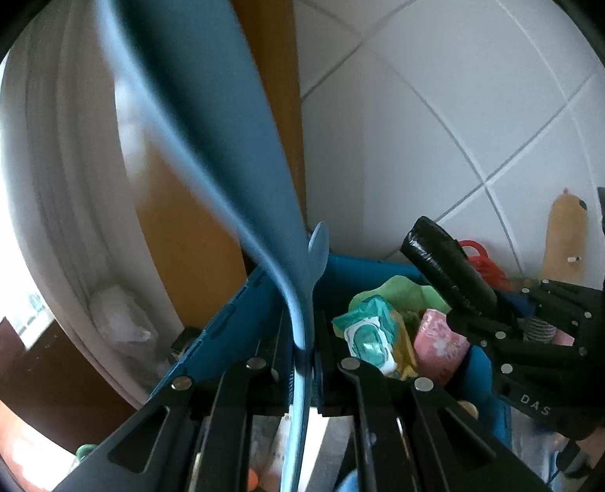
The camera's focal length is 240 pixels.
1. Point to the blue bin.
223,331
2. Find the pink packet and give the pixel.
437,343
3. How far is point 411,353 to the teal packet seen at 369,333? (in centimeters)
6.9 cm
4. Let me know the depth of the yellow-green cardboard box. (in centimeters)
Can't see any yellow-green cardboard box
